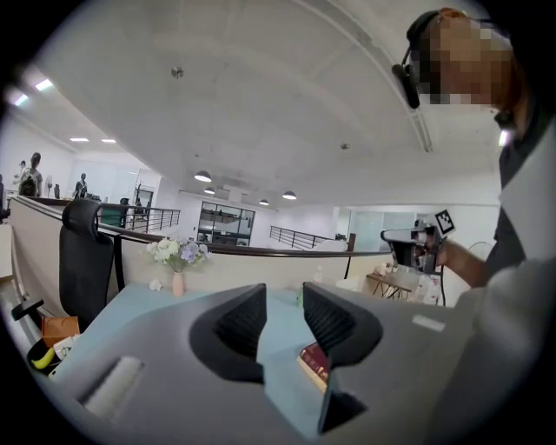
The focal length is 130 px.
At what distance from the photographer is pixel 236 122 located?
2730 mm

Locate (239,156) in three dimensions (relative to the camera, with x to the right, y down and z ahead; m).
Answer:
(-1.413, -2.178, 4.207)

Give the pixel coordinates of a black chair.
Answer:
(86, 261)

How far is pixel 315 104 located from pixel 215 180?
532.5 centimetres

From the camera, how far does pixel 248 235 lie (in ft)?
22.69

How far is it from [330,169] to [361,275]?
4.02 metres

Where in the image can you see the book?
(315, 361)

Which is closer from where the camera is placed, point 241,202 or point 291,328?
point 291,328

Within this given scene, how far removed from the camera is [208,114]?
2357mm

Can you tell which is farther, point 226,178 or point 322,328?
point 226,178

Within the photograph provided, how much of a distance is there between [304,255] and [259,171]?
4860 millimetres

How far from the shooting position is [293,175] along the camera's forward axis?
16.960ft

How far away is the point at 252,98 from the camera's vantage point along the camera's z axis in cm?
204.5

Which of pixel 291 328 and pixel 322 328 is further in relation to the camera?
pixel 291 328

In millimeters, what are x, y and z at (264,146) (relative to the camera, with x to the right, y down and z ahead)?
(-457, -2186, 3614)

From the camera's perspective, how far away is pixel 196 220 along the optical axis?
21.010 ft

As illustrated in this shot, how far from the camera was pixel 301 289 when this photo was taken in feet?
2.91

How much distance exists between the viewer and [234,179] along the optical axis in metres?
6.01

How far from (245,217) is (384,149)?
660.9 centimetres
